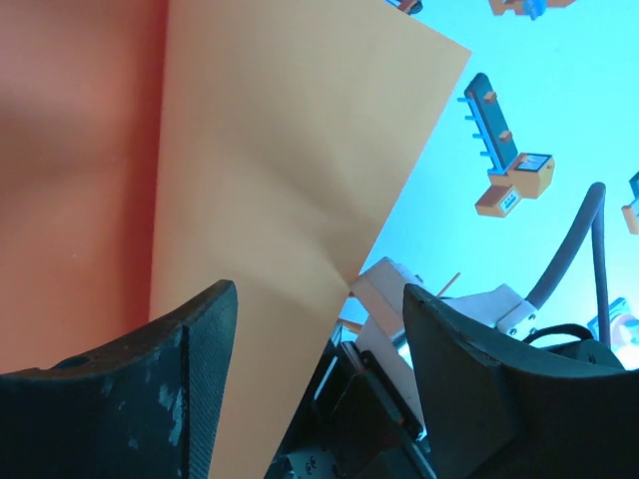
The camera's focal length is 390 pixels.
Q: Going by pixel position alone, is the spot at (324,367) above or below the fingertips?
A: below
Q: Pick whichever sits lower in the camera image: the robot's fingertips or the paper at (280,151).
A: the robot's fingertips
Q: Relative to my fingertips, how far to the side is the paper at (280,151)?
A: left 1.8 cm
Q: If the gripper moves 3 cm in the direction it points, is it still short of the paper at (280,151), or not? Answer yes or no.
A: yes
